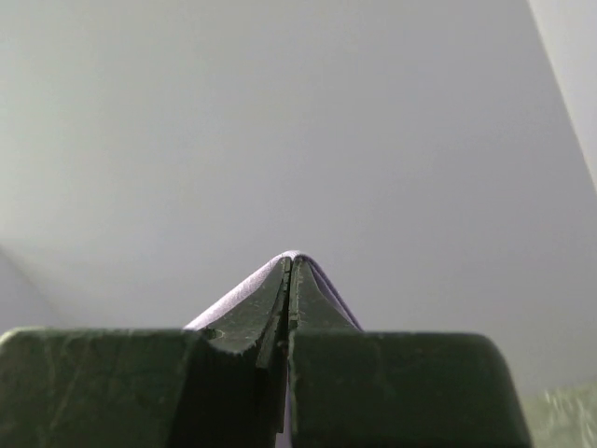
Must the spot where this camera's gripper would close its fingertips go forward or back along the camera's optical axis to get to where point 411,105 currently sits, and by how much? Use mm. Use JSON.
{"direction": "forward", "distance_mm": 447}

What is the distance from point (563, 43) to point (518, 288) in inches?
16.35

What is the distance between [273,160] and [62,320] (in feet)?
2.365

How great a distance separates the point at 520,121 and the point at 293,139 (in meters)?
0.370

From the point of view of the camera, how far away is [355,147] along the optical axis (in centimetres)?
63.6

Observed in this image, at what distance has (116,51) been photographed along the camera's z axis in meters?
0.613

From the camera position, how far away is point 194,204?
711mm

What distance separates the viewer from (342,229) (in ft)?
2.300

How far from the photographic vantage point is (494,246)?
0.662 meters

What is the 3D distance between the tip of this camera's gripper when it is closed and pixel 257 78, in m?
0.525

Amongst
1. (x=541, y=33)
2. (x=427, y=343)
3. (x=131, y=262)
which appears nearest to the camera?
(x=427, y=343)

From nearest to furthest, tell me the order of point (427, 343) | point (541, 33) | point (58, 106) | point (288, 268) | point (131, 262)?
point (427, 343) → point (288, 268) → point (541, 33) → point (58, 106) → point (131, 262)

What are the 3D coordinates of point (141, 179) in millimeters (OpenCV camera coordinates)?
(-324, -84, 721)

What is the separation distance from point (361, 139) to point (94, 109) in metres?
0.490

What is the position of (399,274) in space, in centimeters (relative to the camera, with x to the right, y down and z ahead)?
(18.4, 10.3, 71.6)

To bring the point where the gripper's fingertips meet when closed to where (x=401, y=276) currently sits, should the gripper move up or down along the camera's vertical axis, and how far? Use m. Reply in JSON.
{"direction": "down", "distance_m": 0.088}

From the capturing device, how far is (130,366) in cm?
3.2

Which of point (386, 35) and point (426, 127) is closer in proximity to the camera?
point (386, 35)

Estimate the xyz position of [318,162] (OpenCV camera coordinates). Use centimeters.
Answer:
(2.3, -10.5, 65.5)

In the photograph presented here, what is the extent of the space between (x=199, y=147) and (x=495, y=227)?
551mm

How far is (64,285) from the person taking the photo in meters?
0.878

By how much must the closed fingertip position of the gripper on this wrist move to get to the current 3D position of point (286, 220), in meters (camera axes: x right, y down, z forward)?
(-0.030, -0.021, 0.556)

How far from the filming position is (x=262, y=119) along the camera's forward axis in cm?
63.1

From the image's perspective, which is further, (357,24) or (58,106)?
(58,106)

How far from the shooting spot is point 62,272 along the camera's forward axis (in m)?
0.862

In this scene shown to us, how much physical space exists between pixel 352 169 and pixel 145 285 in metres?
0.519
